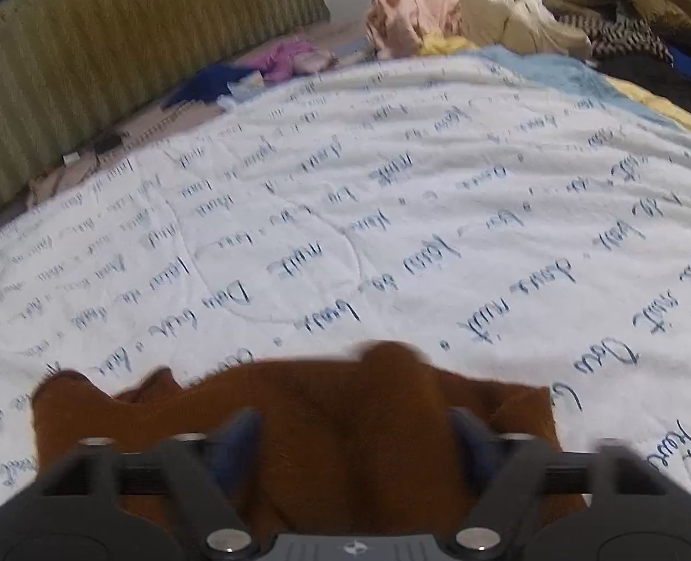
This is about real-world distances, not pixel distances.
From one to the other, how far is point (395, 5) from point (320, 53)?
0.759ft

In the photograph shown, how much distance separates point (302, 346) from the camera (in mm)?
253

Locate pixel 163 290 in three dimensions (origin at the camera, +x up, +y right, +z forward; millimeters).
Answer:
(-6, -147, 320)

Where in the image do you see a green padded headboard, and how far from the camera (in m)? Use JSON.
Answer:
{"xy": [76, 67], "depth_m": 0.939}

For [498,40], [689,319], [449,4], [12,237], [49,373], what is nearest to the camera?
[689,319]

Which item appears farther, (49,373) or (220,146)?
(220,146)

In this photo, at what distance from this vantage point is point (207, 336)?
0.274 m

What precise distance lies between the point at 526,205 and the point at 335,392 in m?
0.217

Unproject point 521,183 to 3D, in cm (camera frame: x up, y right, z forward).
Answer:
(8.1, 14.2, 32.0)

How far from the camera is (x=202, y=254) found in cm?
34.5

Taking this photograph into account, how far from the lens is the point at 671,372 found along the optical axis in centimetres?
17.6

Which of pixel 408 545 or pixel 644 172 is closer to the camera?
pixel 408 545

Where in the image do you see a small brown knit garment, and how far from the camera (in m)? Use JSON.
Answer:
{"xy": [303, 418], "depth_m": 0.175}

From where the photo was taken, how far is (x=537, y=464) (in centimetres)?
7.6

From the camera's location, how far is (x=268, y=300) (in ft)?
0.948

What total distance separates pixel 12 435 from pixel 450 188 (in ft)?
1.307

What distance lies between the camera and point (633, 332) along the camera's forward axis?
20.1cm

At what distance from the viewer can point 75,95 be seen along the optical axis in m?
0.965

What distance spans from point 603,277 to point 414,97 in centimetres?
33.9
